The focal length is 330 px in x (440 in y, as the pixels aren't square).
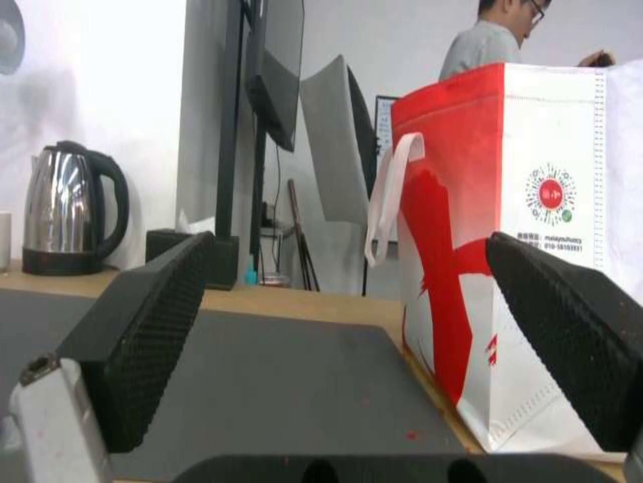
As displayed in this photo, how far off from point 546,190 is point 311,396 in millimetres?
293

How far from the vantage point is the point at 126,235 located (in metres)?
0.895

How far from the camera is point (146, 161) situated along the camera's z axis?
0.878 metres

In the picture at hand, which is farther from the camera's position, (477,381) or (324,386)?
(324,386)

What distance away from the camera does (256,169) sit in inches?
60.11

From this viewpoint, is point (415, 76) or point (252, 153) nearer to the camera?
point (252, 153)

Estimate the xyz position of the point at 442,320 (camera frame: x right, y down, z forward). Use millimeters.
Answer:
(132, 64, 363)

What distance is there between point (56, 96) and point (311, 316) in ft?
2.690

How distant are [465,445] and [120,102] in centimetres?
98.0

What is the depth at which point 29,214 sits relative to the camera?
0.734 m

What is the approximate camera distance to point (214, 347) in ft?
1.577

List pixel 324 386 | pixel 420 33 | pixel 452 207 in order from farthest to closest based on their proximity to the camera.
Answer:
pixel 420 33 → pixel 324 386 → pixel 452 207

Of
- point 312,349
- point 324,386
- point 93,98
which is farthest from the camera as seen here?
point 93,98

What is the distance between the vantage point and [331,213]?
2338mm

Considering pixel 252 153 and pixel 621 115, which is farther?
pixel 252 153

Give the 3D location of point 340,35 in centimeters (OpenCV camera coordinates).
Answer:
(15.1, -146.3, 301.0)

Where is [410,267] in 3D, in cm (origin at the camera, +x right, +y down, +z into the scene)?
(11.1, 2.3, 41.6)

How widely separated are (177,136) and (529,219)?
0.848m

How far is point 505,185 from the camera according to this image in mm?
312

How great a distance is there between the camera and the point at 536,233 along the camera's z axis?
0.306 meters

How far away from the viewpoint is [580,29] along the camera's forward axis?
9.048 ft

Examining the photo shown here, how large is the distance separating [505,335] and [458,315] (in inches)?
1.82

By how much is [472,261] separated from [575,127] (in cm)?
13.6
